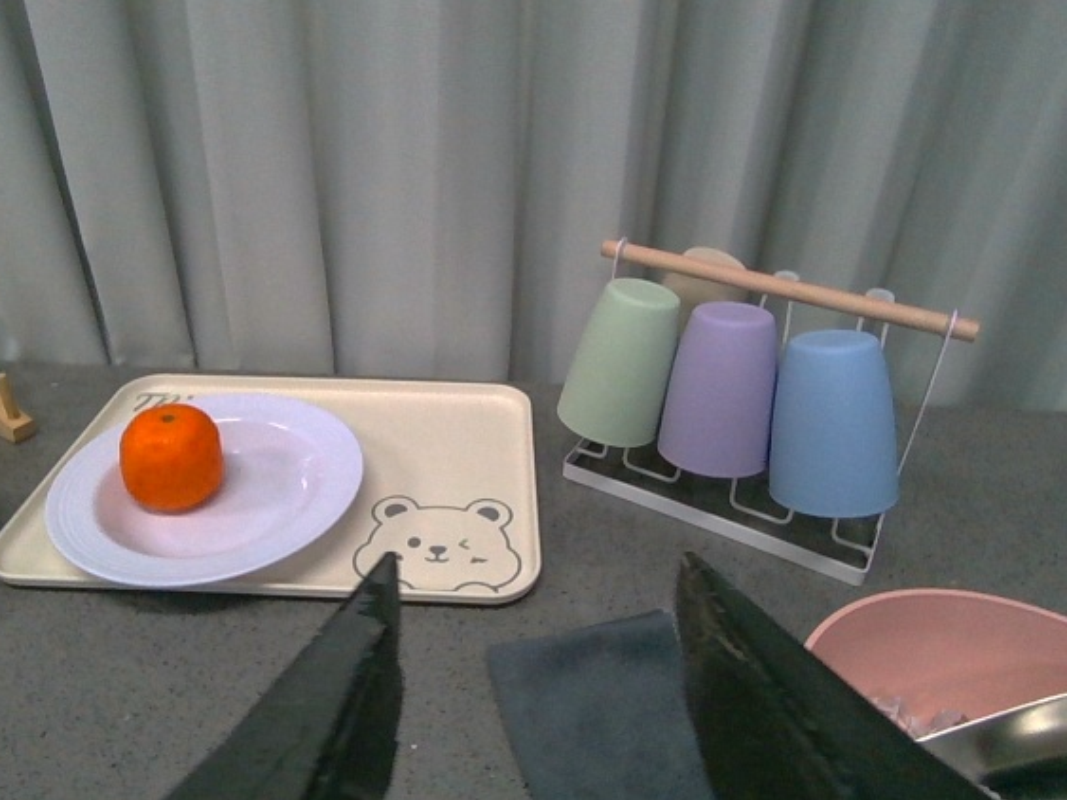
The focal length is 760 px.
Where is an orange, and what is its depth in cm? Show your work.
Location: (171, 457)
Endpoints: (171, 404), (171, 510)
Apparent span = 510 - 404 = 106 px
Physical span: about 7.7 cm
Distance from the camera = focal length * physical span / apparent span = 760 * 7.7 / 106 = 55.2 cm
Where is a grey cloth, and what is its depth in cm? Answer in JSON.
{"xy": [601, 734], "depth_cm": 40.2}
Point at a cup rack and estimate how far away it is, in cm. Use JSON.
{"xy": [736, 510], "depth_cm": 56.4}
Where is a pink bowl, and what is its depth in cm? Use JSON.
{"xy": [942, 649], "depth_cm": 38.0}
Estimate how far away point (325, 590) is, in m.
0.489
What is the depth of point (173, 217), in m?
0.702
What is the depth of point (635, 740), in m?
0.399
